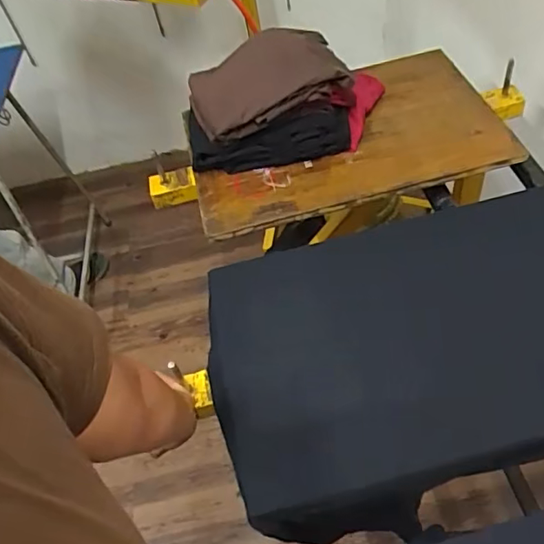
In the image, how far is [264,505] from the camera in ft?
2.12

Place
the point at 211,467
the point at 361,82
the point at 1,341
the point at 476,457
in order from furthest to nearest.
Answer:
the point at 211,467 → the point at 361,82 → the point at 476,457 → the point at 1,341

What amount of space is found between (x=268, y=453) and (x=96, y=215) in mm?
1726

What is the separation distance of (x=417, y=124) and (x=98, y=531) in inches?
38.44

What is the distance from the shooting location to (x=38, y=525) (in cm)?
24.8

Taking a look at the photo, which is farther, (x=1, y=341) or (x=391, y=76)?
(x=391, y=76)

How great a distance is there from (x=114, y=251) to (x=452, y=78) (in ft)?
4.86

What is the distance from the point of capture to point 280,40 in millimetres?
1037

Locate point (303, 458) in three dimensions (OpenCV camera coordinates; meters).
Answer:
(0.042, 0.247, 0.702)

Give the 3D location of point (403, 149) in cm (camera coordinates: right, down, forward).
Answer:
(25.6, -23.9, 104.3)

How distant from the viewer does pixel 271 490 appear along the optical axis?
0.67 metres

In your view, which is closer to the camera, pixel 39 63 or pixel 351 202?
pixel 351 202

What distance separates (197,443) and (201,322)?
442 mm

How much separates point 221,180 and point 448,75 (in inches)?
22.32

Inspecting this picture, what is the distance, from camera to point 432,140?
103.8 centimetres

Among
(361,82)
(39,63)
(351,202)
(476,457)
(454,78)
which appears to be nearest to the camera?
(476,457)

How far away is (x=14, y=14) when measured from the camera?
192.4cm

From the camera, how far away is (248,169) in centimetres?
103.0

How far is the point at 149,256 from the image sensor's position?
218.2 cm

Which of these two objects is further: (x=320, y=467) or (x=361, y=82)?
(x=361, y=82)

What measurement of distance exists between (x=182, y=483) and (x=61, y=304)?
4.207 feet

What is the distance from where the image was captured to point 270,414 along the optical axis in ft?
2.50

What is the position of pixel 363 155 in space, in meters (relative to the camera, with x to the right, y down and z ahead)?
(0.178, -0.223, 1.037)
